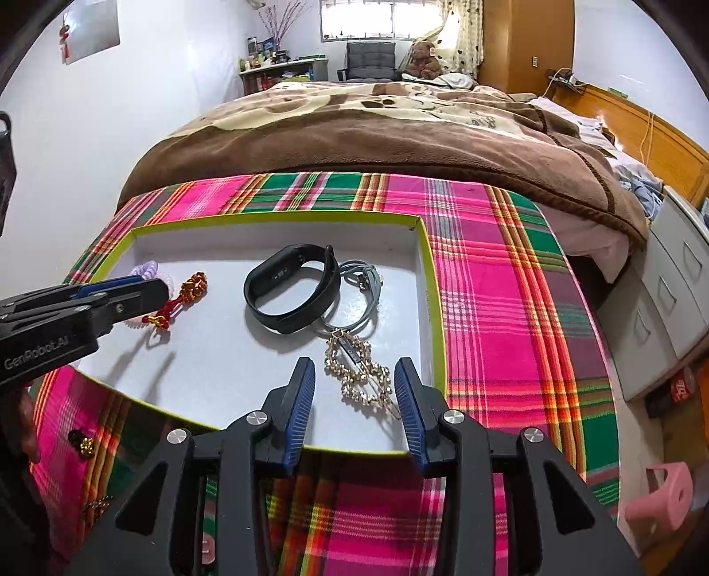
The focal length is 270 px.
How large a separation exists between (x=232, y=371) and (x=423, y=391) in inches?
4.28

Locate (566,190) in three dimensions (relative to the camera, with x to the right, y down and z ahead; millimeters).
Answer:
(517, -259, 470)

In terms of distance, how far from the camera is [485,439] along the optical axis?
0.215 feet

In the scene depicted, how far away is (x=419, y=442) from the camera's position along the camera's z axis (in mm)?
73

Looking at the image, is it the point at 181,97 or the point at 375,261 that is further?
the point at 181,97

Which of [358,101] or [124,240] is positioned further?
[358,101]

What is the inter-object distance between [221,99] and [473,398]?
2561 millimetres

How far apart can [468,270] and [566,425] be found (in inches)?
5.16

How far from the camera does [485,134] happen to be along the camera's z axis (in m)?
0.60

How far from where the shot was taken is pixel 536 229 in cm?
22.3

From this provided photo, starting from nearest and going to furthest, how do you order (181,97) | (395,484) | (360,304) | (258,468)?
(258,468) → (395,484) → (360,304) → (181,97)

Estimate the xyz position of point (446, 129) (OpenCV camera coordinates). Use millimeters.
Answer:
(254, -457, 608)

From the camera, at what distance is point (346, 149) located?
0.55 meters

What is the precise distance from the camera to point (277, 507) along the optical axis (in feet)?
0.32

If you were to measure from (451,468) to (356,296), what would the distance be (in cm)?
12.6

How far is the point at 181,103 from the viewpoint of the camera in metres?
1.26

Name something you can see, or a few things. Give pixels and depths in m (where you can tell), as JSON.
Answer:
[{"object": "white tray", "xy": [426, 284], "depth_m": 0.158}, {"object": "gold hair clip", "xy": [361, 377], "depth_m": 0.139}, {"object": "checked cloth", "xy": [510, 275], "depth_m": 0.186}, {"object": "black band", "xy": [290, 288]}]

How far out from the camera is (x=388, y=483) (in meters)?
0.11
